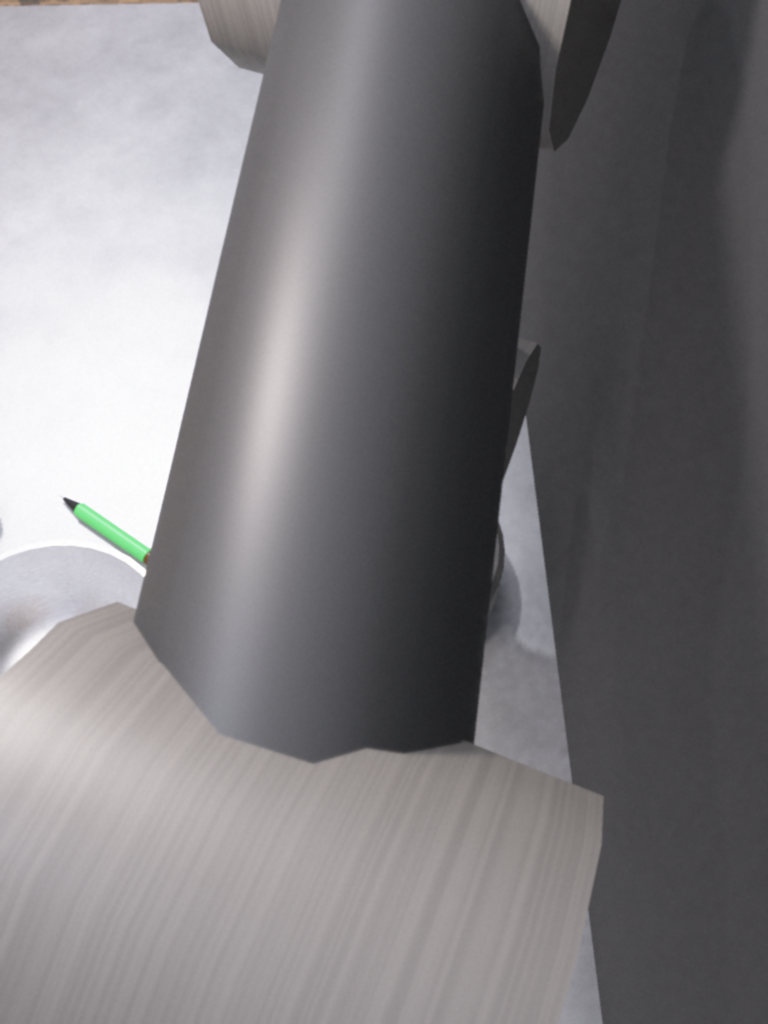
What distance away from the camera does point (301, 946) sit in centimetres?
15.0

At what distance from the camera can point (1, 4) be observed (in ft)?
6.93

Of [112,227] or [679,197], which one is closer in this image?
[679,197]

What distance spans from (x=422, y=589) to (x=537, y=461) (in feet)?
1.50

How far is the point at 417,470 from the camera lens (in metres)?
0.20

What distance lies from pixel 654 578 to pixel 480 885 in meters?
0.24

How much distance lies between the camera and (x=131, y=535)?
24.39 inches

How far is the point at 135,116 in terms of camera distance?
84.3 cm

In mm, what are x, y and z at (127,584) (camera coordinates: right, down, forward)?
(-152, 43, 571)

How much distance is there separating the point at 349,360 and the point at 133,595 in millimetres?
407

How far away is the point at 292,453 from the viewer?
192 mm

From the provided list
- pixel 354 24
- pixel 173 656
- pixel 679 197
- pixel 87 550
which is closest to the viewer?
pixel 173 656

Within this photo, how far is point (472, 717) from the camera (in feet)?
0.67

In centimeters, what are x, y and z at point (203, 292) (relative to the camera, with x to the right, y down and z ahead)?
(-13.8, -16.8, 73.7)

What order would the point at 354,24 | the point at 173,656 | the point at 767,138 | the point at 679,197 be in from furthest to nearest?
the point at 679,197
the point at 767,138
the point at 354,24
the point at 173,656

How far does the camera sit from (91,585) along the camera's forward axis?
581 millimetres

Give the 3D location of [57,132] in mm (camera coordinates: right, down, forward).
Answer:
(-283, -329, 832)

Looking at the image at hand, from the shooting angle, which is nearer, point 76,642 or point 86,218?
point 76,642

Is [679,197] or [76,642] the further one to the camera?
[679,197]

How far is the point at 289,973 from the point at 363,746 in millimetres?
41

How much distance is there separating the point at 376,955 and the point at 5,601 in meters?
0.48

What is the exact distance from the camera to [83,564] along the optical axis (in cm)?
57.3

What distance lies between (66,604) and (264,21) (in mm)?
397
